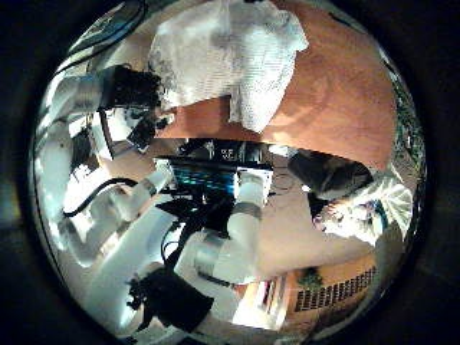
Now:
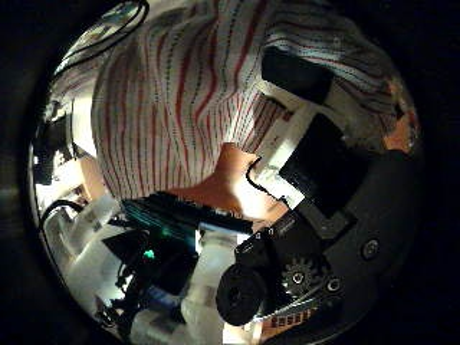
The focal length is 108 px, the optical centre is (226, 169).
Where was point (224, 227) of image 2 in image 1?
[254, 167]
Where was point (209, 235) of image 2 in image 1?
[244, 175]
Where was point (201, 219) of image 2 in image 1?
[238, 164]
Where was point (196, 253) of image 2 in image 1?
[234, 200]
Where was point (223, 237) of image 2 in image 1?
[253, 175]
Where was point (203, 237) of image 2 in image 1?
[240, 178]
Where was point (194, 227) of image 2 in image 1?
[234, 172]
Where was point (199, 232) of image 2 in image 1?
[237, 174]
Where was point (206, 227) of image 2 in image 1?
[242, 169]
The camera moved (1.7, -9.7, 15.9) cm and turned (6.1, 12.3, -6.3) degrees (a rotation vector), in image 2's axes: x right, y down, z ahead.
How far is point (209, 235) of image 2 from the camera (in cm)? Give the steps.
In image 1: (244, 175)
Lens distortion: too large to triangulate
Depth ≈ 24.1 cm
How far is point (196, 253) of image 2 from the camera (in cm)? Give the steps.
In image 1: (234, 200)
Lens distortion: too large to triangulate
Depth ≈ 29.8 cm
